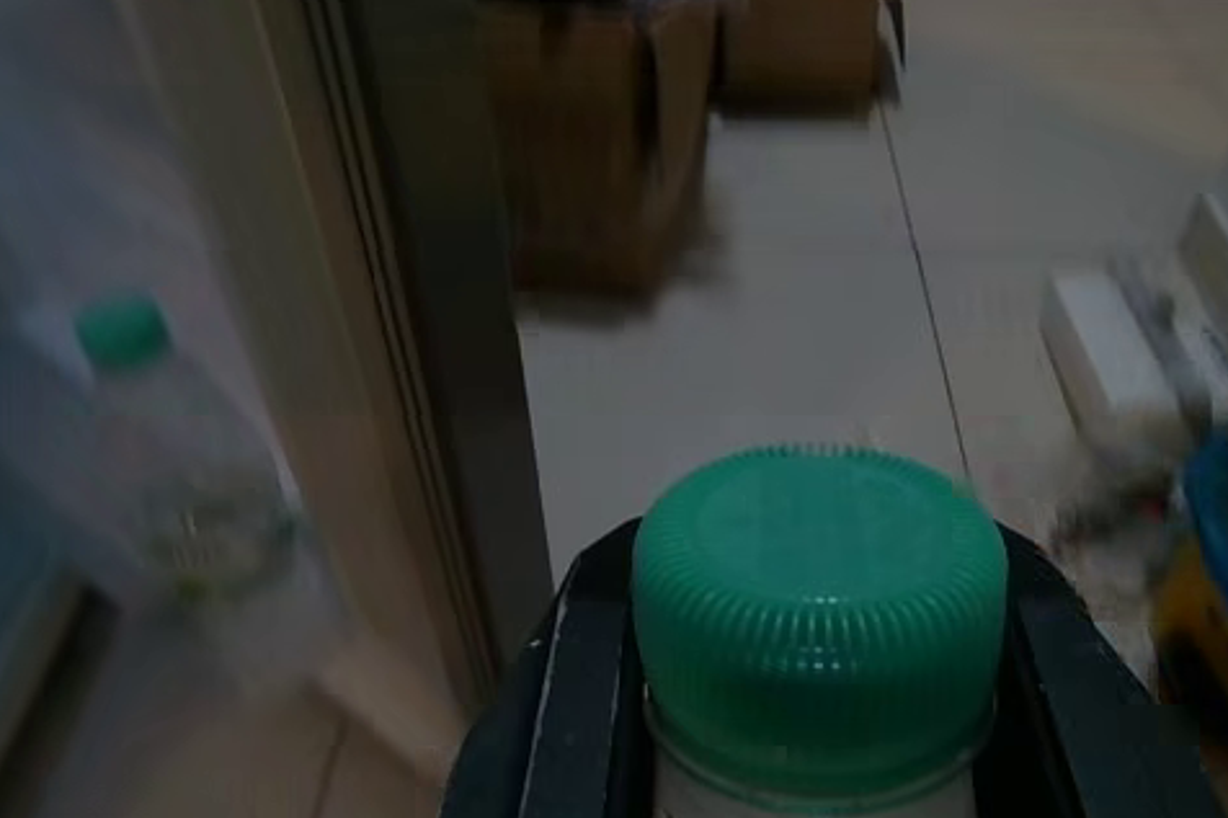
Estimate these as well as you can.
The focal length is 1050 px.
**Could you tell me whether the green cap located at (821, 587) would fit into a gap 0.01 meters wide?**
No.

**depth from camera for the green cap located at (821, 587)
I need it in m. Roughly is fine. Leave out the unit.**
0.07

